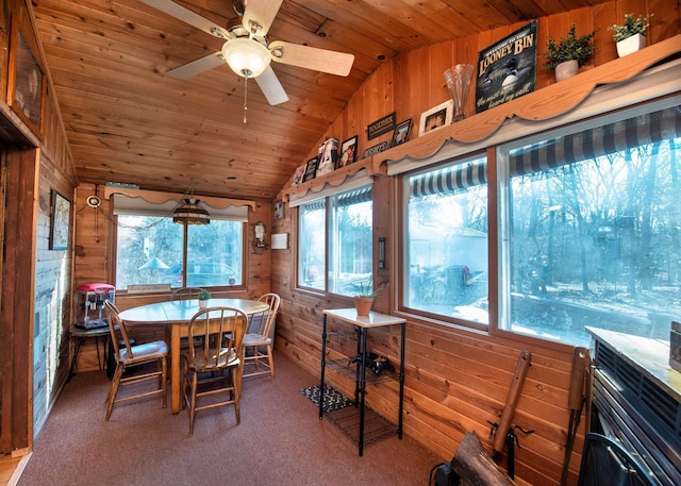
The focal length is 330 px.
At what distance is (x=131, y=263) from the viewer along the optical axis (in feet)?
13.3

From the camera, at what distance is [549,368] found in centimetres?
167

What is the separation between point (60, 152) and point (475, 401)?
393 centimetres

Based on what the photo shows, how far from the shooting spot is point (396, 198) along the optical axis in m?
2.72

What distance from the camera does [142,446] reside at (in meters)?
2.29

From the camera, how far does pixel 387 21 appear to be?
7.80 feet

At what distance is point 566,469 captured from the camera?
1.53 m

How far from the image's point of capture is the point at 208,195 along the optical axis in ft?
14.7

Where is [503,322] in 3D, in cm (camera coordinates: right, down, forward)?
(97, 47, 195)

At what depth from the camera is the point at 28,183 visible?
7.16 ft

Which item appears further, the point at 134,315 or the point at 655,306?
the point at 134,315

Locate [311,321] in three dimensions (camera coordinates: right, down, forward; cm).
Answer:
(-34, 92, 381)

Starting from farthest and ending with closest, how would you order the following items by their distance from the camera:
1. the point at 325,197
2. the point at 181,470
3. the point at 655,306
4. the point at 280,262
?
1. the point at 280,262
2. the point at 325,197
3. the point at 181,470
4. the point at 655,306

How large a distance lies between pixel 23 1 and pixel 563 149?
3.36m

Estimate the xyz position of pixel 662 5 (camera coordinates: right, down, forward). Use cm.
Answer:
(139, -103, 142)

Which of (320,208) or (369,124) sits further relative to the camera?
(320,208)

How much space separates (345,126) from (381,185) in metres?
1.04

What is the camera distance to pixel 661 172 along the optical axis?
56.4 inches

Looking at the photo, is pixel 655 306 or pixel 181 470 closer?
pixel 655 306

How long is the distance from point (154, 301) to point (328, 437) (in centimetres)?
292

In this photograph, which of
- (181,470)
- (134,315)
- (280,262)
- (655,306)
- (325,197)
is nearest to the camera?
(655,306)

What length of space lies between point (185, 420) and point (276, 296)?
1.51 meters

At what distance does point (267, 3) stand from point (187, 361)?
8.66 feet
